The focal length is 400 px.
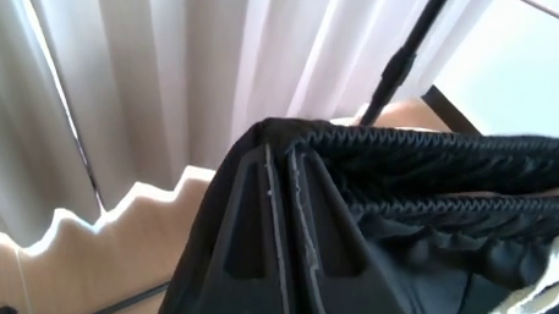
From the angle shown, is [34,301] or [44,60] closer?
[44,60]

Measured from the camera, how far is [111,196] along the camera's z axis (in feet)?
3.885

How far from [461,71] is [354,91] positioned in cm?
49.3

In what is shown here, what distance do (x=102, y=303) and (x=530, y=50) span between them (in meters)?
1.577

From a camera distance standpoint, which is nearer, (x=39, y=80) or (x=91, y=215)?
(x=39, y=80)

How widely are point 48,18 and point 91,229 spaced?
0.730 metres

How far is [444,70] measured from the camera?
1.731 metres

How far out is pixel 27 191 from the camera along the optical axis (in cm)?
97.5

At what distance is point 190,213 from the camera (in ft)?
4.316

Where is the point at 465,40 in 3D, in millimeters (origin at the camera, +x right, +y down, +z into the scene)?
(714, -446, 1614)

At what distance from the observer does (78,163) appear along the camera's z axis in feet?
3.262

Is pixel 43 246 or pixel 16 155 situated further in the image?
pixel 43 246

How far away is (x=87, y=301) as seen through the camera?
1081 millimetres

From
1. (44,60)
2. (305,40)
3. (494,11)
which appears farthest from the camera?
(494,11)

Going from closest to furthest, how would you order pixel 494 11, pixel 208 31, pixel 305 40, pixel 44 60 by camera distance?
pixel 44 60
pixel 208 31
pixel 305 40
pixel 494 11

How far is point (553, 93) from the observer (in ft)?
4.527

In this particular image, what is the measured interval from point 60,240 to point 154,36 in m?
0.734

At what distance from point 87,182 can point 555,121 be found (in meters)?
1.497

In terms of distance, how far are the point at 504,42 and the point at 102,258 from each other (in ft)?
5.040

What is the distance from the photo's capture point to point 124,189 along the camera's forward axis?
1221 millimetres

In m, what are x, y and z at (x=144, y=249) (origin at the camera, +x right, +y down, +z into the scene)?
(-0.422, 0.293, 1.211)

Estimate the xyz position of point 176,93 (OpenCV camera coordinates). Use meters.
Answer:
(-0.268, -0.165, 1.035)

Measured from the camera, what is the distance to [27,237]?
1.078m
